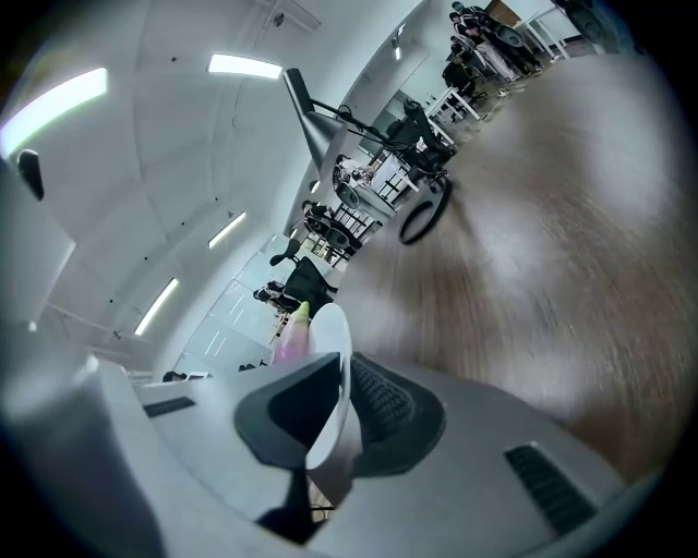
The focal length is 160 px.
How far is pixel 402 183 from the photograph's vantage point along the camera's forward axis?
3.289 m

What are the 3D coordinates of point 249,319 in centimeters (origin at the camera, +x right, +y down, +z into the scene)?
(-241.0, 107.6, 363.2)

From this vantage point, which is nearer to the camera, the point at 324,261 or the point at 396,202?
the point at 396,202

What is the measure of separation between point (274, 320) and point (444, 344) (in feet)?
14.037

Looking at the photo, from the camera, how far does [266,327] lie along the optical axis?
12.220 feet

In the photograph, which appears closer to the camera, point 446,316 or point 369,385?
point 369,385

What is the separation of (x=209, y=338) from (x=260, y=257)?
97.10 inches

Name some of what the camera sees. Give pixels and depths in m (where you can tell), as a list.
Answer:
- plate (331, 346)
- eggplant (291, 328): 0.209 m

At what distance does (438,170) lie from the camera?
0.366m

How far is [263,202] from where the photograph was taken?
4270 mm

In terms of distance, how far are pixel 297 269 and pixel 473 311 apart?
1409 millimetres

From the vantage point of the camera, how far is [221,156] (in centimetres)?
247.9

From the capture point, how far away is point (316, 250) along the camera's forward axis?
15.228 feet

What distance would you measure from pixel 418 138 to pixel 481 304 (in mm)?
3018

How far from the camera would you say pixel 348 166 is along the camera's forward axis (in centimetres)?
234.1

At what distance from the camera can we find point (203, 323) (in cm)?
313.8

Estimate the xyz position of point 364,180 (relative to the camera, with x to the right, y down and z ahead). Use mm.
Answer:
(271, -1528, 2420)

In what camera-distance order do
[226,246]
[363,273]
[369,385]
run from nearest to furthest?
[369,385] < [363,273] < [226,246]
